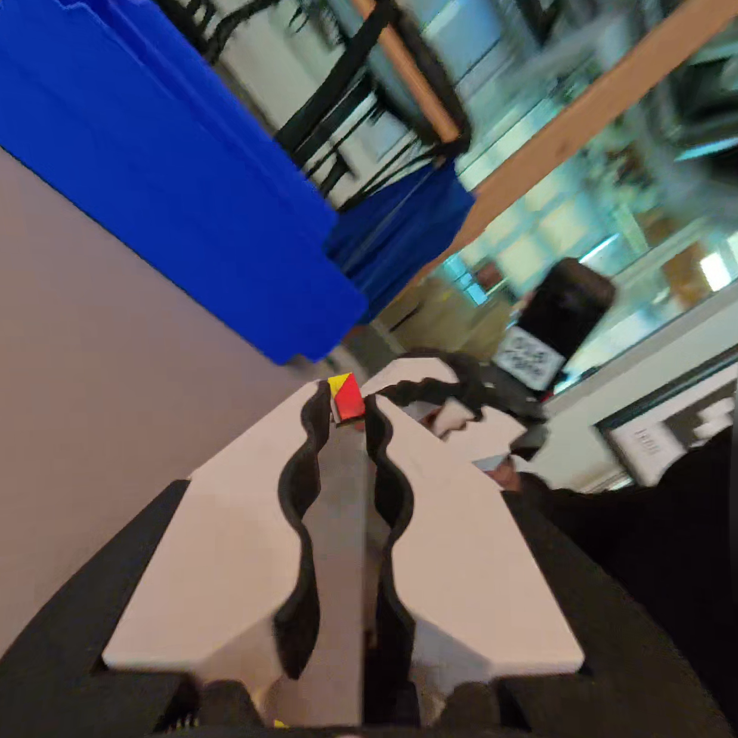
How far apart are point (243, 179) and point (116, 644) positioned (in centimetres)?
32.6

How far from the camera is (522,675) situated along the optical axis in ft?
0.190

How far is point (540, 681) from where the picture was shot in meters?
0.057

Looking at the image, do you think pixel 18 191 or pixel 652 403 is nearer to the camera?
pixel 18 191

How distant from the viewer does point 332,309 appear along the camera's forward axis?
407mm

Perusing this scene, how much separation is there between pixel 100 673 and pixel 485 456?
19.2cm

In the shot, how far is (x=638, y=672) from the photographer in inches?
2.29

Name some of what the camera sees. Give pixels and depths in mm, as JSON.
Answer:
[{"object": "blue bin", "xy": [156, 145], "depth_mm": 325}]

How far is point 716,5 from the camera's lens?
2.456 metres

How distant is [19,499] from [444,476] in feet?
0.561

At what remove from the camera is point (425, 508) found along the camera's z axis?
0.087 metres

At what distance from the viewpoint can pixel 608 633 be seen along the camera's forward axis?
0.209 feet

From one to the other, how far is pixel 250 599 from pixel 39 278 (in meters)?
0.270

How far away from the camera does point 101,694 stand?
5.4 centimetres

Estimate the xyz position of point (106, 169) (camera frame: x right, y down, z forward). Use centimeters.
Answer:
(-17.1, -12.4, 33.2)

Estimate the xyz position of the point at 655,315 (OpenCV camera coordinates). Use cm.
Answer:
(238.1, -38.1, 417.2)
